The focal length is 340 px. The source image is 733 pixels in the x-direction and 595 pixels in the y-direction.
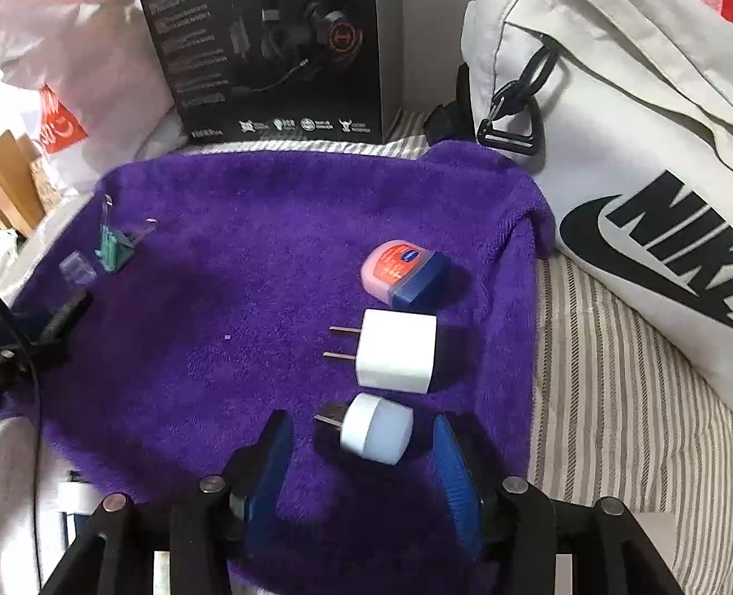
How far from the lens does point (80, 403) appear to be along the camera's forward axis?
0.460ft

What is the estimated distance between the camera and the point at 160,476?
4.69 inches

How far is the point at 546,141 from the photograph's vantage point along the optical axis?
0.453ft

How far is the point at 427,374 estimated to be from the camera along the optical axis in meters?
0.12

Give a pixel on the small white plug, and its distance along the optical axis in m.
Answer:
(376, 435), 0.110 m

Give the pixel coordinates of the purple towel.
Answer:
(246, 266)

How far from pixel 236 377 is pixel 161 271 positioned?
10.2cm

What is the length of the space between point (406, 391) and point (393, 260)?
6.1 cm

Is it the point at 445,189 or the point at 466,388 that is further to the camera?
the point at 445,189

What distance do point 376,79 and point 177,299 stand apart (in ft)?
0.69

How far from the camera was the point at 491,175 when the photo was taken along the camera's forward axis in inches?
6.67

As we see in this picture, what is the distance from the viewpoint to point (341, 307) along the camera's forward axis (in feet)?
0.55

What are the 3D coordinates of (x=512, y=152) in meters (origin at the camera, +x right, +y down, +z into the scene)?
(0.072, -0.074, 0.149)

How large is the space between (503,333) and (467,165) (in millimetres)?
105

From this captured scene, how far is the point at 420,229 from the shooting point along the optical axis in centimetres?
18.8

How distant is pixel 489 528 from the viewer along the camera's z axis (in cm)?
6.0

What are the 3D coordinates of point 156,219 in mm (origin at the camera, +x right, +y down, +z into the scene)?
(-165, -66, 228)

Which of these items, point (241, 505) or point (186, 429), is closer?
point (241, 505)
